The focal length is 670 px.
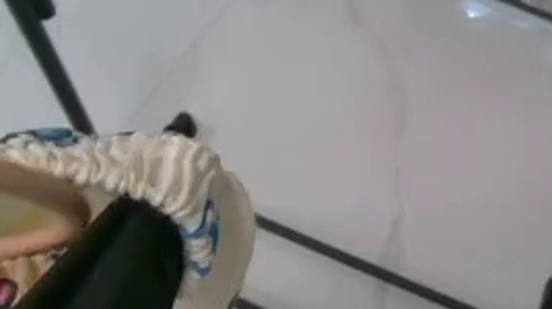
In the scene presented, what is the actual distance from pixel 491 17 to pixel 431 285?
0.636 m

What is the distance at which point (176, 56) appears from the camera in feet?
4.473

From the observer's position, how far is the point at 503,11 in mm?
1398

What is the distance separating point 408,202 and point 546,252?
0.857 ft

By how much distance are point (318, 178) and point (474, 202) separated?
28.7 centimetres

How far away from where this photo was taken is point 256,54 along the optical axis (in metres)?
1.362

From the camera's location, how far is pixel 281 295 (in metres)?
1.095

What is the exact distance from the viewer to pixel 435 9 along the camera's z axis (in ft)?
4.644

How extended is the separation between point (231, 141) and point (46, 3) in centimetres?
51.0

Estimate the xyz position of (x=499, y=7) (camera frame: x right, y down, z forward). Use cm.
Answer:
(48.3, -32.1, 140.2)

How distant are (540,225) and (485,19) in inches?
19.47

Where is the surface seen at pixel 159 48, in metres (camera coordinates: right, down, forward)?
(-0.218, -0.204, 1.376)

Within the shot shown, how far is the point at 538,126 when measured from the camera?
1250 mm

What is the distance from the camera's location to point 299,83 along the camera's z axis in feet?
4.338

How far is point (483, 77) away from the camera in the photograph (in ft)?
4.318

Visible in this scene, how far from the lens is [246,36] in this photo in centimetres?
138.8

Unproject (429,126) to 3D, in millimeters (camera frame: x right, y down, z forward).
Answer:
(295, -53, 1260)
